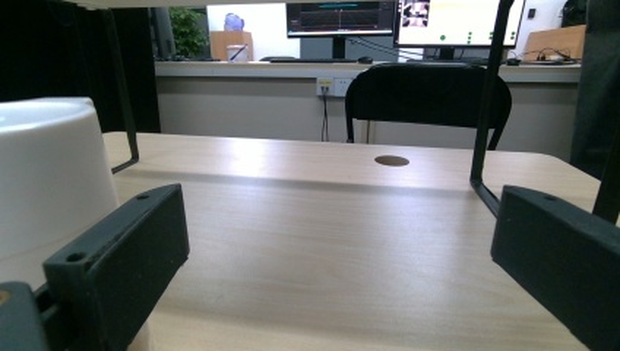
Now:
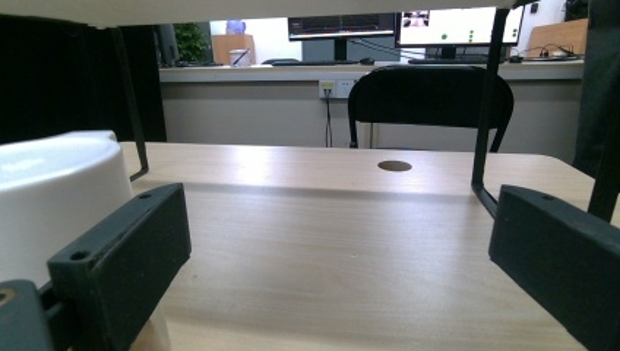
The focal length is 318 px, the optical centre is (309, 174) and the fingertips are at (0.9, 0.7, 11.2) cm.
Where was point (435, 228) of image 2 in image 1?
[433, 222]
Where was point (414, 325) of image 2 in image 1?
[411, 319]
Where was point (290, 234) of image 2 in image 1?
[283, 225]
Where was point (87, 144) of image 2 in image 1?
[57, 107]
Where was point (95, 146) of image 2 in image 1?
[66, 109]
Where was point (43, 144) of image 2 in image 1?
[9, 106]
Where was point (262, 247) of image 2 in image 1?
[253, 238]
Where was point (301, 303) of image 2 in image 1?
[293, 295]
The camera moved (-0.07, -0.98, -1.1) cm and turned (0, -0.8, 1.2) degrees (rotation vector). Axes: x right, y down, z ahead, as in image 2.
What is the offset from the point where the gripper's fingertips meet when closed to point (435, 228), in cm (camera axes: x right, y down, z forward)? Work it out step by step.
In image 1: (433, 222)
Lens distortion: small
Corrected for the turn = (433, 222) rotated by (0, 0.8, -1.2) degrees = (439, 220)
Shift in y = 220 - 228 = -8 px, too small to triangulate
Depth by eye ≈ 30.6 cm
Right of the camera = (x - centre x) · depth / focal length = (435 - 309) · 30.6 / 318 = 12.1 cm
Down from the camera = (y - centre y) · depth / focal length = (228 - 174) · 30.6 / 318 = 5.2 cm
Offset = (right, down, depth) - fingertips = (12.1, 5.2, 30.6) - (0.9, 0.7, 11.2) = (11.2, 4.5, 19.4) cm
If I closed now, would that point be between the fingertips? no
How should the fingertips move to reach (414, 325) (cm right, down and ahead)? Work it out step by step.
In image 1: (411, 319)
Lens distortion: small
Corrected for the turn = (411, 319) rotated by (0, 0.8, -1.2) degrees = (419, 317)
Shift in y = 317 - 325 = -8 px, too small to triangulate
Depth by eye ≈ 19.9 cm
Right of the camera = (x - centre x) · depth / focal length = (414 - 309) · 19.9 / 318 = 6.6 cm
Down from the camera = (y - centre y) · depth / focal length = (325 - 174) · 19.9 / 318 = 9.4 cm
Offset = (right, down, depth) - fingertips = (6.6, 9.4, 19.9) - (0.9, 0.7, 11.2) = (5.7, 8.7, 8.7) cm
If I closed now, would that point be between the fingertips? no
